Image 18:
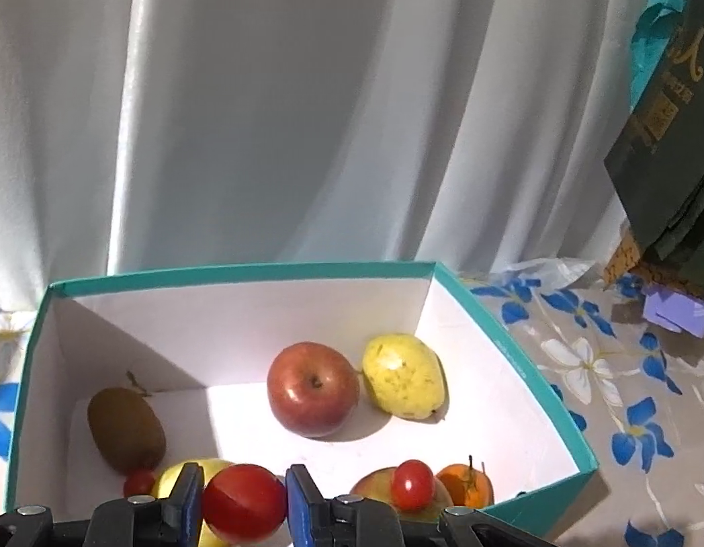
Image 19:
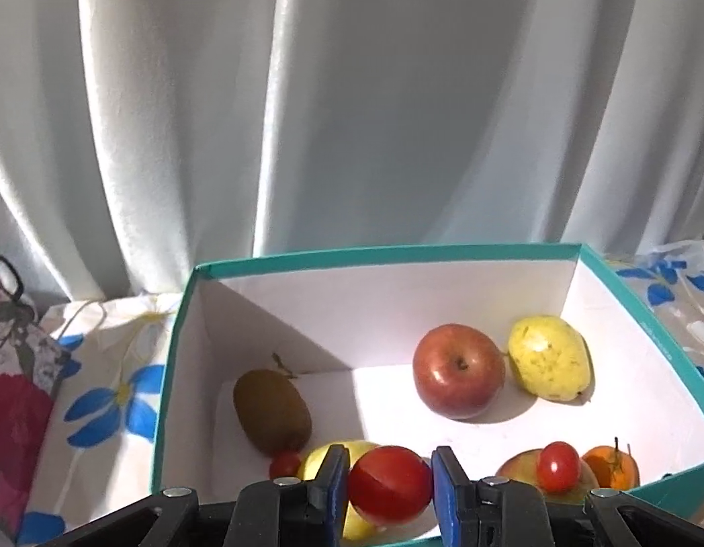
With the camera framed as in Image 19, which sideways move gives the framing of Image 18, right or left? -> right
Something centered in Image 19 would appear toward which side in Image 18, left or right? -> left
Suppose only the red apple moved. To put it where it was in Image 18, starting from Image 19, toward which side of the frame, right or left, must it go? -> left
